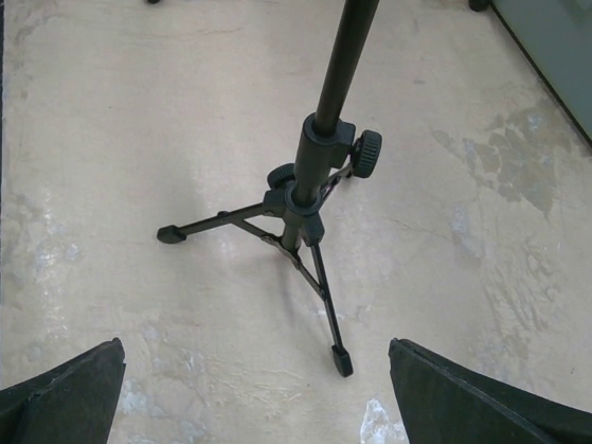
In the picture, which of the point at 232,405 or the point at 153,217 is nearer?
the point at 232,405

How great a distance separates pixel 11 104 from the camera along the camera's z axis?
38.2 cm

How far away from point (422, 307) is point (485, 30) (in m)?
0.300

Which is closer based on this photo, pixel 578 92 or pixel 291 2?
pixel 578 92

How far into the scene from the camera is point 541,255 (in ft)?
1.244

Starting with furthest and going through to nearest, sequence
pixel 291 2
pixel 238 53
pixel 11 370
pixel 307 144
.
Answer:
pixel 291 2, pixel 238 53, pixel 11 370, pixel 307 144

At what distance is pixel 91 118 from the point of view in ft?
1.262

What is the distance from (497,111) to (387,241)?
6.83 inches

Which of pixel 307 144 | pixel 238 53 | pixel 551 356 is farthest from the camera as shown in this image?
pixel 238 53

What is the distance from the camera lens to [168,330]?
1.051ft

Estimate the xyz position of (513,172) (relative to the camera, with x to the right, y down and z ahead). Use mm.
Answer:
(186, -42, 410)

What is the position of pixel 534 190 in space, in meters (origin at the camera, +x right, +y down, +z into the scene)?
(0.201, -0.026, 0.404)

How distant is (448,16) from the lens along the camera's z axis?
47.9 cm

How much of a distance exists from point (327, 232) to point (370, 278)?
4.8cm

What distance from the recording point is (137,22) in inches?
17.05

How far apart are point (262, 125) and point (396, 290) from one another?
178mm

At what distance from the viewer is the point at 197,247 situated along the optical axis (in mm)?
348

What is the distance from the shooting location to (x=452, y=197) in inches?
15.43

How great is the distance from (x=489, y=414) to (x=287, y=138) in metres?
0.333

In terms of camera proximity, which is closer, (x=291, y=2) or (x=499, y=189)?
(x=499, y=189)

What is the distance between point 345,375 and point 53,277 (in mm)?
224

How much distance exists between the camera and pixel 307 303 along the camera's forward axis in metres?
0.340

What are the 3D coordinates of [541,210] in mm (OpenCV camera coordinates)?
(204, -9, 396)
